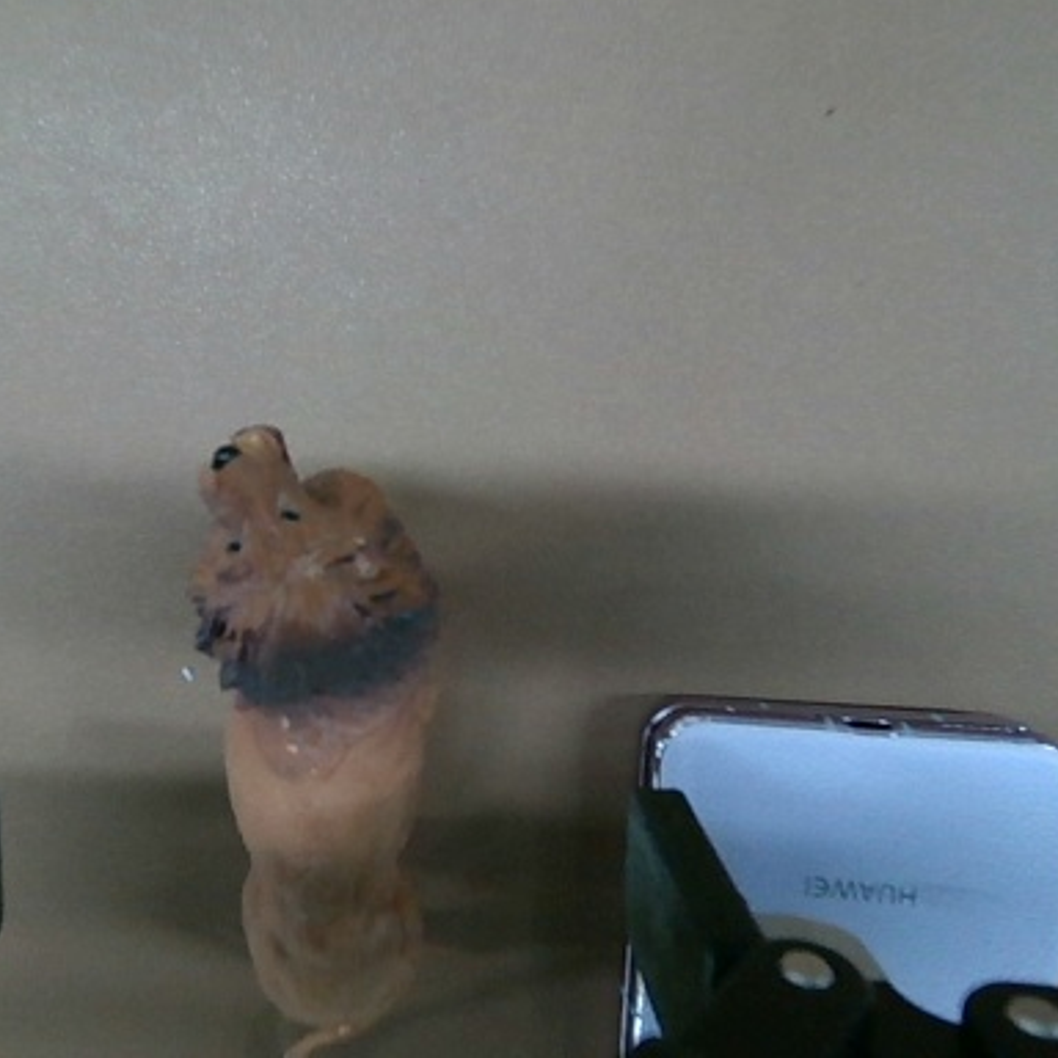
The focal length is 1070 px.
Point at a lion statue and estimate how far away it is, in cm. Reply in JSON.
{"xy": [320, 742], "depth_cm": 14.5}
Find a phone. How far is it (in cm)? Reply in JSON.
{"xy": [888, 855], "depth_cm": 18.8}
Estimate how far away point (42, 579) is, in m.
0.20
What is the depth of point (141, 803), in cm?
20.6
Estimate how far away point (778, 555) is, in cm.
20.0
